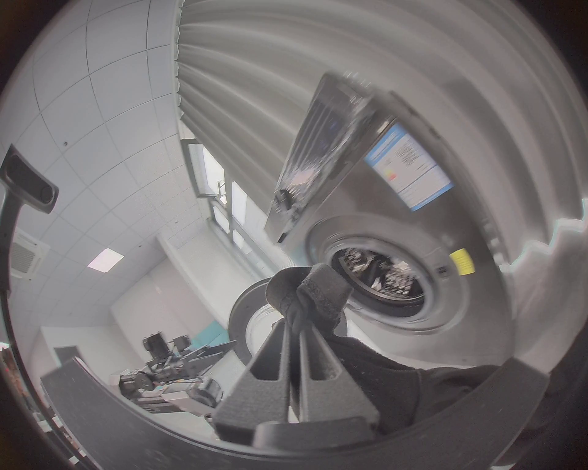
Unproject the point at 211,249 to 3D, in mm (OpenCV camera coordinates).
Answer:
(-2162, 382, 3840)

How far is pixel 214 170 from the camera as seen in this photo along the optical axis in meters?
2.22

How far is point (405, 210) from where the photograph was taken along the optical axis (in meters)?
0.21

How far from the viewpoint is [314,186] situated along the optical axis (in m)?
0.31

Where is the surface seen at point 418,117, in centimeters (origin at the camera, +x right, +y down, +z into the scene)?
(15.2, -14.4, 13.6)

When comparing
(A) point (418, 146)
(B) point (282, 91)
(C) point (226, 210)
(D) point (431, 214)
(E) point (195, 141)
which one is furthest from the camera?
(C) point (226, 210)

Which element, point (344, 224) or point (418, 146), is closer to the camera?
point (418, 146)

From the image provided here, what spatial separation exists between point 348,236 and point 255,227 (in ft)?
7.88

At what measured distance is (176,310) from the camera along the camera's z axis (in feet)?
10.03

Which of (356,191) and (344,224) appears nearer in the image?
(356,191)

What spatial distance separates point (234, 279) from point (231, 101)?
146.97 inches

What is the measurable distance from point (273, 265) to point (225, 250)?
177.8 centimetres

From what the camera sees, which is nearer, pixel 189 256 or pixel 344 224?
pixel 344 224

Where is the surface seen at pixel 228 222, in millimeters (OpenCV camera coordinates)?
(-1313, -246, 3037)

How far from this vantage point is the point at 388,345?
52.6 centimetres

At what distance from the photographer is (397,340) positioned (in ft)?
1.47

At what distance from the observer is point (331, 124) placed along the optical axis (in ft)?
0.67

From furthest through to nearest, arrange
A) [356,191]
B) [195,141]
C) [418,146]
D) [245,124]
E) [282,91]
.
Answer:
[195,141] → [245,124] → [282,91] → [356,191] → [418,146]

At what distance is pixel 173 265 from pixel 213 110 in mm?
3771

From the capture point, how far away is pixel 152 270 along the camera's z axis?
3.13 meters

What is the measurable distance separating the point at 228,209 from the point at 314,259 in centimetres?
264.1

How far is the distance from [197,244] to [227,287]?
1388 millimetres

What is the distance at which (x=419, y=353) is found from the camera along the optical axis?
392 millimetres
